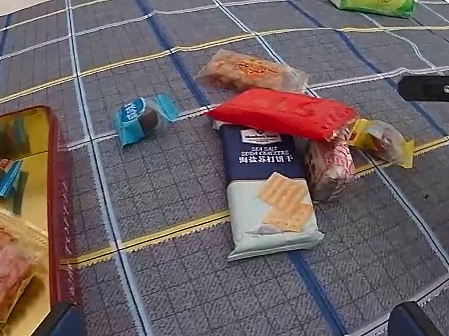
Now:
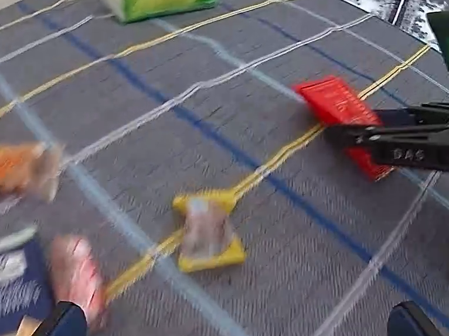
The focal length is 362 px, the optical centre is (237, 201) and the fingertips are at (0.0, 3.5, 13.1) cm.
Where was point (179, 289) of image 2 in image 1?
[392, 190]
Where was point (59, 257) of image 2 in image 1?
[319, 136]
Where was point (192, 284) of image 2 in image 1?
[400, 191]
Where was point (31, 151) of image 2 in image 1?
[283, 68]
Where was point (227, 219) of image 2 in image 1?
[425, 158]
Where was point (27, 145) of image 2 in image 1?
[279, 64]
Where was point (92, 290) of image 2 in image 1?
[349, 162]
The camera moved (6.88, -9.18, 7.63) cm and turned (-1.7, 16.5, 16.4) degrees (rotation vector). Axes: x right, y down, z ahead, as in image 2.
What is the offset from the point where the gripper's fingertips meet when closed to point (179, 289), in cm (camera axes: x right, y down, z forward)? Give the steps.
Match in image 1: (392, 190)
Lens distortion: noticeable, but triangulation still works here
With the camera's turn undone = (392, 190) rotated by (1.7, -16.5, -16.4) degrees = (271, 154)
Shift in y = 154 - 289 = -135 px
Pixels from centre = 154 - 201 = -47 px
Depth = (focal length × move down - pixels from centre × move ahead) / shift = (362 × (-9.18) - (-47) × 7.63) / (-135) = (-3323.16 - (-358.61)) / (-135) = -2964.55 / (-135) = 22.0 cm
Right of the camera ≈ -3.7 cm
Down from the camera ≈ 5.5 cm
Offset = (right, down, depth) - fingertips = (-3.7, 5.5, 22.0) - (0.0, 3.5, 13.1) = (-3.7, 2.0, 8.9) cm
Between the fingers? no
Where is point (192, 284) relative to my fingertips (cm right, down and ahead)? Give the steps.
Match in image 1: (400, 191)
Lens distortion: noticeable, but triangulation still works here
With the camera's turn undone = (400, 191) rotated by (1.7, -16.5, -16.4) degrees = (278, 153)
Shift in y = 153 - 284 = -131 px
Pixels from centre = 153 - 201 = -48 px
Depth = (focal length × move down - pixels from centre × move ahead) / shift = (362 × (-9.18) - (-48) × 7.63) / (-131) = (-3323.16 - (-366.24)) / (-131) = -2956.92 / (-131) = 22.6 cm
Right of the camera ≈ -2.9 cm
Down from the camera ≈ 5.3 cm
Offset = (right, down, depth) - fingertips = (-2.9, 5.3, 22.6) - (0.0, 3.5, 13.1) = (-2.9, 1.8, 9.5) cm
Between the fingers? no
